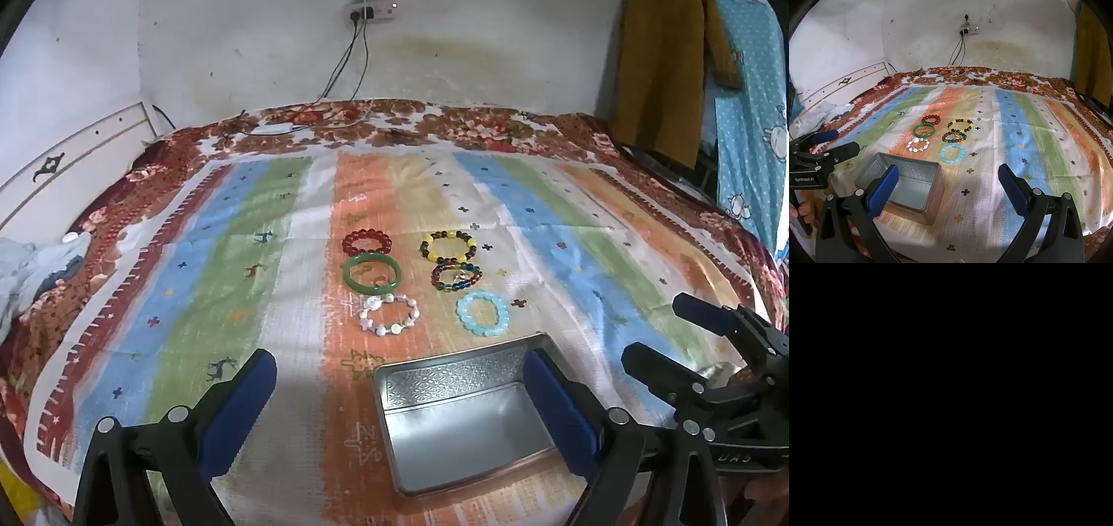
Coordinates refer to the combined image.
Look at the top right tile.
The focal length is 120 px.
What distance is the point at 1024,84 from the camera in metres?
0.792

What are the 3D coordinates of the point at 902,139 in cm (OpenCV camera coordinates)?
(-15.1, 2.2, 37.0)

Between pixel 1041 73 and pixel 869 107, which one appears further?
pixel 1041 73

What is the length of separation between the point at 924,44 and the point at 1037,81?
1.094 metres

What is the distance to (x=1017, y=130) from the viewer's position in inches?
14.81

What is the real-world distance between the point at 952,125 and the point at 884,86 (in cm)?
87.3

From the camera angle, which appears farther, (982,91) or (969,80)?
(969,80)

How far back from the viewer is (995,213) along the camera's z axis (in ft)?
0.570

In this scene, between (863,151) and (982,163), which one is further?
(863,151)

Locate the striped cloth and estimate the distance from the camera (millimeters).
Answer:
(1032, 142), 330 millimeters

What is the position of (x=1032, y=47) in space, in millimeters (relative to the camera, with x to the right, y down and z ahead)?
(731, -760, 740)

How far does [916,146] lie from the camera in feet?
1.146

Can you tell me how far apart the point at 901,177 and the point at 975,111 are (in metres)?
0.370

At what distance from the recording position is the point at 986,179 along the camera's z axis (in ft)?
0.775

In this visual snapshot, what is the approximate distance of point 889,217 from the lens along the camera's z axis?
170 mm

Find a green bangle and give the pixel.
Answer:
(924, 130)

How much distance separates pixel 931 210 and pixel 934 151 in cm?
18.6

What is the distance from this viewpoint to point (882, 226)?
0.151 meters

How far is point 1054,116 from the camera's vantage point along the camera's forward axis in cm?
44.9
